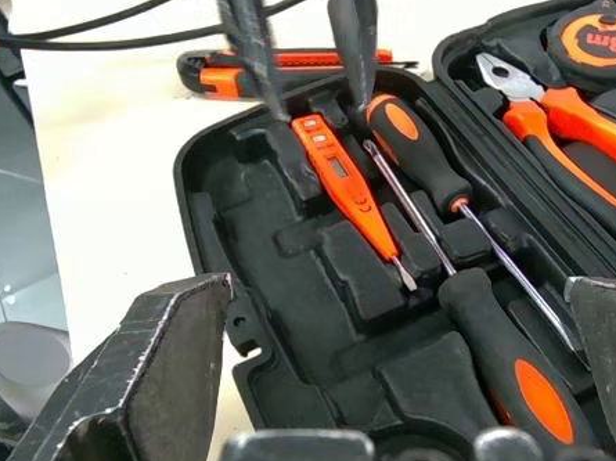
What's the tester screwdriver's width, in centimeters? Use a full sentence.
The tester screwdriver is approximately 1.7 centimeters in width.
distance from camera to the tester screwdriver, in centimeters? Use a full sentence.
The distance from the camera to the tester screwdriver comes out to 26.0 centimeters.
